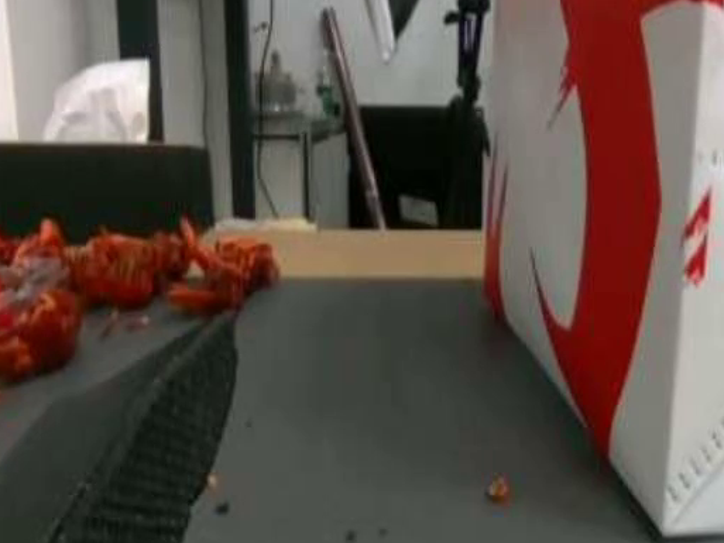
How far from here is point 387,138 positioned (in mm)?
2621

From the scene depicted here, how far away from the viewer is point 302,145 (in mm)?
1859

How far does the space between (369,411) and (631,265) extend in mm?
145

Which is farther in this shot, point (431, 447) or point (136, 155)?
point (136, 155)

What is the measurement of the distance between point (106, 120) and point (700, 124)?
69.8cm

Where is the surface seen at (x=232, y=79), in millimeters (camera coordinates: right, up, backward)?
(-238, 268, -1332)

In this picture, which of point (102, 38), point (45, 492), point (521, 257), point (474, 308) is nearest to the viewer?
point (45, 492)

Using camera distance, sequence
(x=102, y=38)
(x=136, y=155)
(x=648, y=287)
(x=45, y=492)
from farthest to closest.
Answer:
(x=102, y=38) → (x=136, y=155) → (x=648, y=287) → (x=45, y=492)

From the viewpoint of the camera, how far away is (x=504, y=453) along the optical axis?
0.274 meters

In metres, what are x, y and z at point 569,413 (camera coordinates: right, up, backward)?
(0.095, -0.049, -0.301)

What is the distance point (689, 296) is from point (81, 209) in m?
0.669

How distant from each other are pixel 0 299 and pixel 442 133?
212.1 centimetres

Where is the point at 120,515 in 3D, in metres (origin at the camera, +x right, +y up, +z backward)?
(-0.028, -0.022, -0.085)

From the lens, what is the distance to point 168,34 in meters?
1.058

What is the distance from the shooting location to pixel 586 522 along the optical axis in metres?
0.222

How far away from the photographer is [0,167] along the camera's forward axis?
28.82 inches

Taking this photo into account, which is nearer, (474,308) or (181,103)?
(474,308)

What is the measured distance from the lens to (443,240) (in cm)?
76.2

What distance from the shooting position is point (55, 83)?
89.9 centimetres

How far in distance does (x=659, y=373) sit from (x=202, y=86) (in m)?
1.088

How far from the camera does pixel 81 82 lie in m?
0.786

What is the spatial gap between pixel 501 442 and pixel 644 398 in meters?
0.083

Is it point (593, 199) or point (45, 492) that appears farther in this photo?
point (593, 199)
